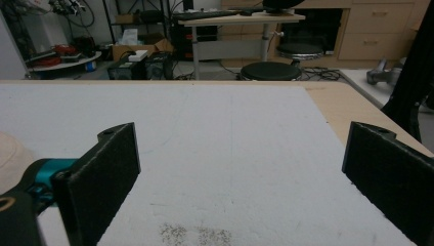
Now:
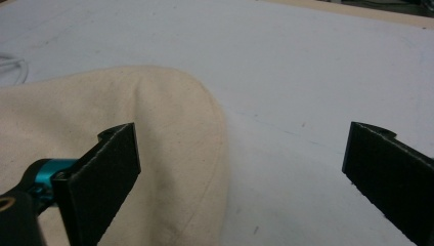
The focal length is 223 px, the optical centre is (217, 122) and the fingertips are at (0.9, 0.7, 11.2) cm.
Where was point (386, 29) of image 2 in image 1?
[172, 87]
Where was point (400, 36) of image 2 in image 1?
[179, 89]
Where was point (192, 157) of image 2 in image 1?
out of view
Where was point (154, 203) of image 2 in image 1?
out of view
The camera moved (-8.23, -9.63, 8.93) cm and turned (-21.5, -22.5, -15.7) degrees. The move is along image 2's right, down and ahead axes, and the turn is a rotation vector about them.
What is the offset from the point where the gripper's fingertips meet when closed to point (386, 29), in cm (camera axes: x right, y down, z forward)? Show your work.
Same point in image 1: (172, 87)
Lens distortion: small
With the camera's turn undone = (172, 87) rotated by (21.5, 22.5, 15.7) degrees = (287, -10)
Parallax in x = 287 − 386 = -99 px
Pixels from centre = 287 − 217 = 70 px
Depth = (focal length × move right − pixels from centre × move ahead) / parallax = (223 × (-8.23) − 70 × 8.93) / (-99) = (-1835.29 − 625.1) / (-99) = -2460.39 / (-99) = 24.9 cm
Right of the camera ≈ 19.1 cm
Down from the camera ≈ -10.5 cm
Offset = (right, down, depth) − fingertips = (19.1, -10.5, 24.9) − (0.9, 0.7, 11.2) = (18.2, -11.2, 13.7) cm
Is that point where the fingertips would close? no
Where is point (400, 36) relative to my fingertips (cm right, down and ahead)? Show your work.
Same point in image 1: (179, 89)
Lens distortion: small
With the camera's turn undone = (179, 89) rotated by (21.5, 22.5, 15.7) degrees = (294, -6)
Parallax in x = 294 − 400 = -106 px
Pixels from centre = 294 − 217 = 77 px
Depth = (focal length × move right − pixels from centre × move ahead) / parallax = (223 × (-8.23) − 77 × 8.93) / (-106) = (-1835.29 − 687.61) / (-106) = -2522.9 / (-106) = 23.8 cm
Right of the camera ≈ 19.8 cm
Down from the camera ≈ -9.3 cm
Offset = (right, down, depth) − fingertips = (19.8, -9.3, 23.8) − (0.9, 0.7, 11.2) = (18.9, -10.0, 12.6) cm
Is that point where the fingertips would close? no
